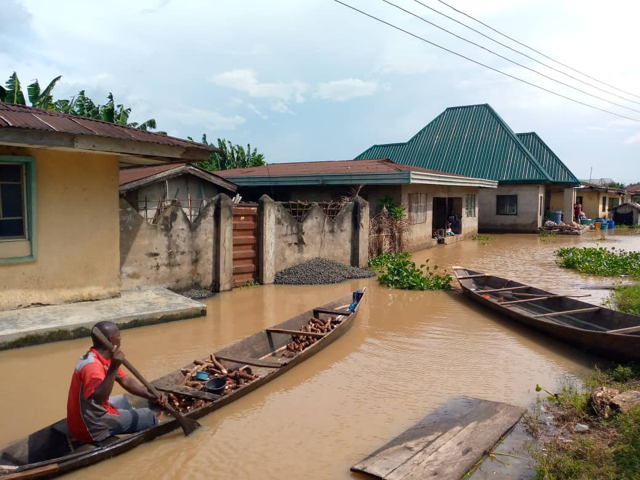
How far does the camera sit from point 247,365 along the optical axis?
670 centimetres

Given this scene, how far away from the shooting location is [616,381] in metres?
6.53

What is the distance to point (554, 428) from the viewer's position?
17.3 ft

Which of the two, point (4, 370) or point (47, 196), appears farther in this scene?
point (47, 196)

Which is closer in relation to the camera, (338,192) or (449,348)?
(449,348)

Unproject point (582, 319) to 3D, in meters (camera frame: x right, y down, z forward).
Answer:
(4.73, 1.43, 9.07)

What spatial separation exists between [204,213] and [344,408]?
671 centimetres

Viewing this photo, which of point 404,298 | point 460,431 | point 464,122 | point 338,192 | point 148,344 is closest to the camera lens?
point 460,431

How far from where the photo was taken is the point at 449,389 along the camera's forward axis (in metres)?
6.43

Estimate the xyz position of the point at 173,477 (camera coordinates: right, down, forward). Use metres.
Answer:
(-1.29, 2.09, 4.43)

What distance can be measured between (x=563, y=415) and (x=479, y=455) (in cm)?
148

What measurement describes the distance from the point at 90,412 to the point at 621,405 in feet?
16.6

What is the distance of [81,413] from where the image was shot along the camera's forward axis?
417cm

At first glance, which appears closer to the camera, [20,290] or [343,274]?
[20,290]

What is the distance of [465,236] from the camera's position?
993 inches

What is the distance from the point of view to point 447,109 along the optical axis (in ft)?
117

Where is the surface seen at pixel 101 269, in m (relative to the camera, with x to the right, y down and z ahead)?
(-4.01, 0.55, 9.24)

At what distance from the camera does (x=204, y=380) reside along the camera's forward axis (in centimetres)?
607

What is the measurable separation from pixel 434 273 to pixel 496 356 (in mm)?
7312

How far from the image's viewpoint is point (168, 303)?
926cm

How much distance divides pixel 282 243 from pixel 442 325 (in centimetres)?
510

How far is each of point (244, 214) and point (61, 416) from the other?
7.29 meters

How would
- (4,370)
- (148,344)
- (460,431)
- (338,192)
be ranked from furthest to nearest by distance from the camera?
(338,192) > (148,344) > (4,370) > (460,431)
